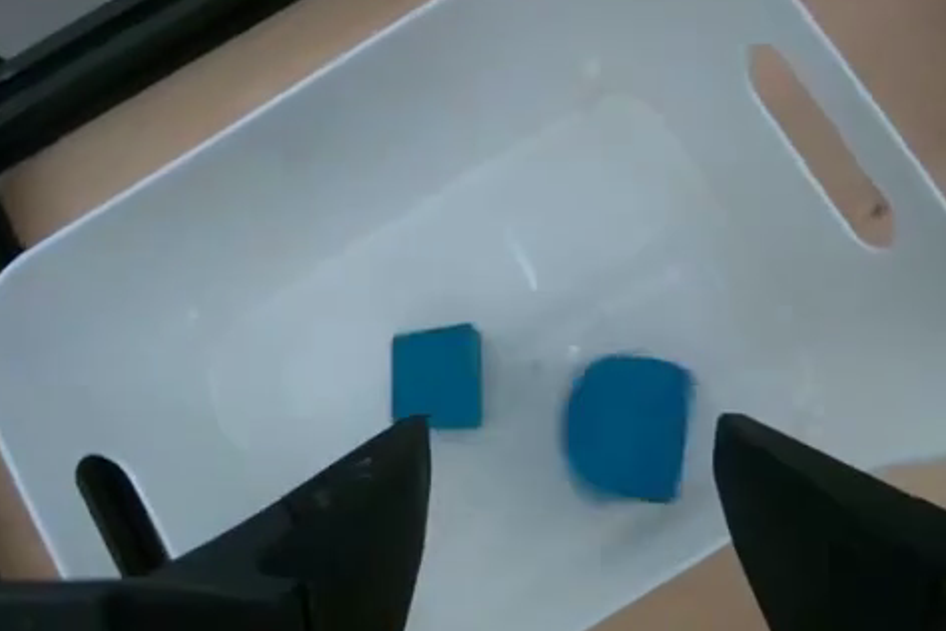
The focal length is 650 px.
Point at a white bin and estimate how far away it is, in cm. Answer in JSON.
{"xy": [867, 330], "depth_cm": 19.3}
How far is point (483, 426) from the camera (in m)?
0.206
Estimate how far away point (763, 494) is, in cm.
8.8
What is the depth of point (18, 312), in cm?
13.7
